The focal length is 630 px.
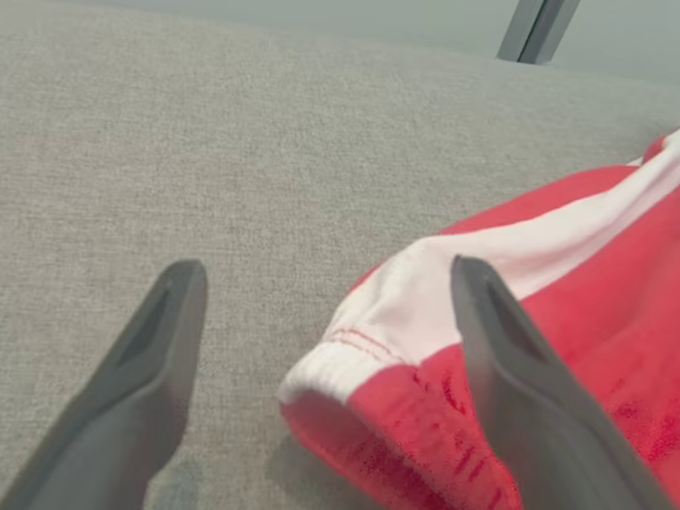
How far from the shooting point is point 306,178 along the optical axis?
9.21 inches

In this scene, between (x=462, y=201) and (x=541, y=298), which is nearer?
(x=541, y=298)

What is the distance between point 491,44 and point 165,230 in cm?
57.5

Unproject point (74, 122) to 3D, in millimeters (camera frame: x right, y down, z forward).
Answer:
(-100, -50, 235)

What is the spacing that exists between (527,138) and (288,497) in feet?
0.69

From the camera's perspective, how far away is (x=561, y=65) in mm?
720

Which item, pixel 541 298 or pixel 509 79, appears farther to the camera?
pixel 509 79

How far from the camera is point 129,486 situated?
0.07 meters

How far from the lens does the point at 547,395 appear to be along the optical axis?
0.255ft

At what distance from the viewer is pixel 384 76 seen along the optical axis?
327 mm

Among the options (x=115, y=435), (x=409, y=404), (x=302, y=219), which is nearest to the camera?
(x=115, y=435)

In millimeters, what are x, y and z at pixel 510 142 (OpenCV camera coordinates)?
(79, -52, 289)

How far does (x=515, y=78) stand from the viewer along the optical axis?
0.36 metres

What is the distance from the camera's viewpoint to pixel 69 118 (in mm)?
235

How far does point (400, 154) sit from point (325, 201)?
5.0 centimetres

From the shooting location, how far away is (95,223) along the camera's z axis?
0.20 meters

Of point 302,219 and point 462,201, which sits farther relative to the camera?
point 462,201

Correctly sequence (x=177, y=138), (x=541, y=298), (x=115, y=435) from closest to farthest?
1. (x=115, y=435)
2. (x=541, y=298)
3. (x=177, y=138)

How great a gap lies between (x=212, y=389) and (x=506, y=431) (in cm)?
9.8

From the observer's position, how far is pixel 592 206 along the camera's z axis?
20.3 cm

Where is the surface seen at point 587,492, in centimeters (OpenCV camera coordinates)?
(2.6, 2.5, 6.7)

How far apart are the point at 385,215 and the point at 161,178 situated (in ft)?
0.26

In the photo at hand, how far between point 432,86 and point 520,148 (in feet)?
0.22
